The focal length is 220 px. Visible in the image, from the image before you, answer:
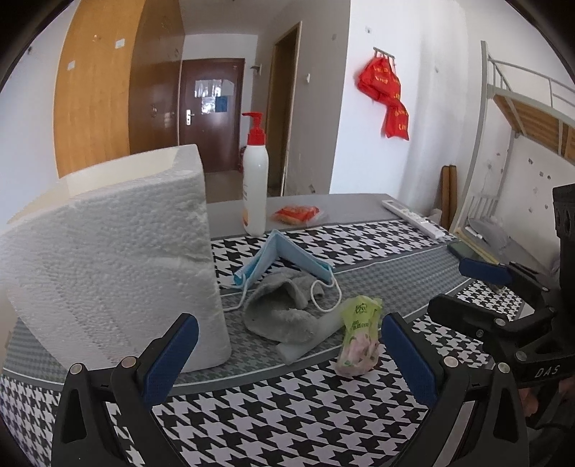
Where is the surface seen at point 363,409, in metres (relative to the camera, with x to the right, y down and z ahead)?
(0.063, 0.136, 0.146)

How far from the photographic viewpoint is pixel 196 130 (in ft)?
9.775

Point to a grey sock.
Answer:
(280, 305)

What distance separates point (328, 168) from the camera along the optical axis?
142.1cm

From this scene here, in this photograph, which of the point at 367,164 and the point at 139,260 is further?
the point at 367,164

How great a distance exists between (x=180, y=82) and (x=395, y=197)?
11.390 ft

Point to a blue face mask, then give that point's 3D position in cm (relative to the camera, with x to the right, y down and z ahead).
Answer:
(291, 253), at (0.4, 0.4, 29.5)

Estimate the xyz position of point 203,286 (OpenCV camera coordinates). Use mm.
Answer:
(-51, 21, 122)

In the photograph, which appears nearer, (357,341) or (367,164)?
(357,341)

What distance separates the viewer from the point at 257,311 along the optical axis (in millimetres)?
217

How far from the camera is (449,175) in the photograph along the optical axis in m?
1.776

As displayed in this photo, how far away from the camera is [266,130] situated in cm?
244.0

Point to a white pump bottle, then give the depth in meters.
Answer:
[255,187], 0.321 meters

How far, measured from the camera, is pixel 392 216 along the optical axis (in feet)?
1.653

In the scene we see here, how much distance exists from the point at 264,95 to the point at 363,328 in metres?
3.057

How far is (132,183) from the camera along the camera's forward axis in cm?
8.1

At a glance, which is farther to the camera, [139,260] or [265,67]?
[265,67]

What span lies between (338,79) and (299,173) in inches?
35.42

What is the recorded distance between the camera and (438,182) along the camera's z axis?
1.808 m

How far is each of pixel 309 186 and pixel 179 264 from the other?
169.2 centimetres

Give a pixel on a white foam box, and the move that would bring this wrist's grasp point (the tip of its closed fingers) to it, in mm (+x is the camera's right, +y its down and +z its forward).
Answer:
(108,259), offset (-93, -30, -45)

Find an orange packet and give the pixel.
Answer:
(297, 214)
